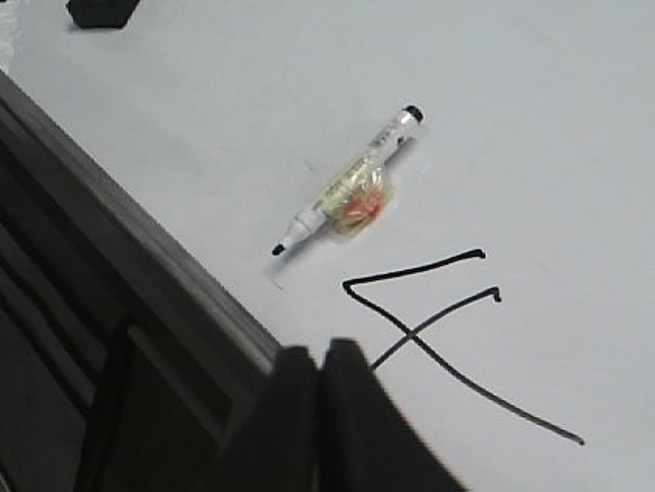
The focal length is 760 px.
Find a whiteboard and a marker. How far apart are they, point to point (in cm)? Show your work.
Whiteboard: pixel (593, 7), depth ~ 51.2 cm
Marker: pixel (310, 220), depth ~ 47.2 cm
Gap across the image ~ 23.5 cm
Depth gap = 51.2 - 47.2 = 4.0 cm
Straight-line distance = sqrt(gap across the image**2 + depth gap**2) = sqrt(23.5**2 + 4.0**2) = 23.8 cm
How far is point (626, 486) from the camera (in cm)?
34.2
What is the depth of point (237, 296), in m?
0.468
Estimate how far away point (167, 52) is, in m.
0.637
